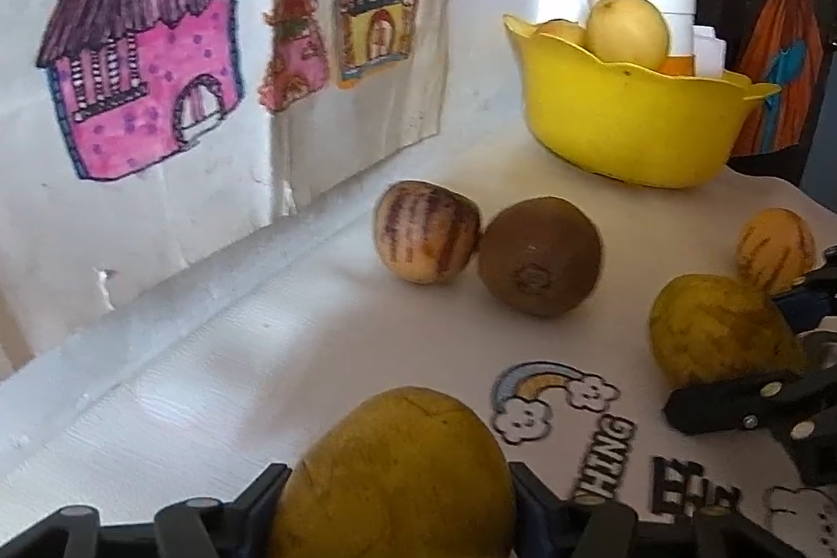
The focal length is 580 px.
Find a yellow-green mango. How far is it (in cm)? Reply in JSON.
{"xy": [389, 511], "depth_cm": 10.7}
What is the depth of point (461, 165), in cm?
39.1
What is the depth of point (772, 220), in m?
0.272
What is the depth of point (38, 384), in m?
0.164
